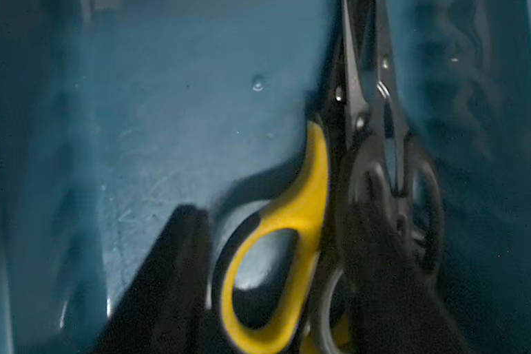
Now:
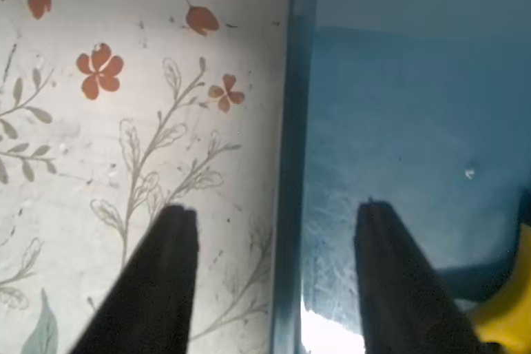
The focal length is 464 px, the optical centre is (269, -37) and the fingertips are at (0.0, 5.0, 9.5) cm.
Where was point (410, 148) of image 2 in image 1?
[200, 75]
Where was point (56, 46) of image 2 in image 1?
out of view
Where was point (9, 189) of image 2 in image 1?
out of view
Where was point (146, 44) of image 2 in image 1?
out of view
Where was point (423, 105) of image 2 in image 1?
[205, 33]
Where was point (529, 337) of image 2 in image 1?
[316, 216]
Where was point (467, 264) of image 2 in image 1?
[263, 168]
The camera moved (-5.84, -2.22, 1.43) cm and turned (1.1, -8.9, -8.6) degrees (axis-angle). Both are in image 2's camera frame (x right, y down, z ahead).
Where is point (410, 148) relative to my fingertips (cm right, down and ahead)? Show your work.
In image 1: (200, 75)
Lens distortion: small
With the camera's turn undone = (200, 75) rotated by (-1.1, 8.9, 8.6) degrees = (256, 77)
Parallax in x = 256 - 410 = -154 px
Pixels from centre = 256 - 269 = -13 px
Depth = (focal length * move right - pixels from centre * move ahead) / parallax = (464 * (-5.84) - (-13) * 1.43) / (-154) = (-2709.76 - (-18.59)) / (-154) = -2691.17 / (-154) = 17.5 cm
Right of the camera: about 5.3 cm
Down from the camera: about 6.5 cm
From the fingertips = (right, down, depth) - fingertips = (5.3, 6.5, 17.5) - (0.0, 5.0, 9.5) = (5.3, 1.5, 8.0) cm
Between the fingers? no
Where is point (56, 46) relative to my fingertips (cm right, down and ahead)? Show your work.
In image 1: out of view, so can't triangulate
Depth by eye: about 16.2 cm
Right of the camera: about -7.5 cm
Down from the camera: about 2.7 cm
From the fingertips = (right, down, depth) - fingertips = (-7.5, 2.7, 16.2) - (0.0, 5.0, 9.5) = (-7.5, -2.3, 6.7) cm
Between the fingers? no
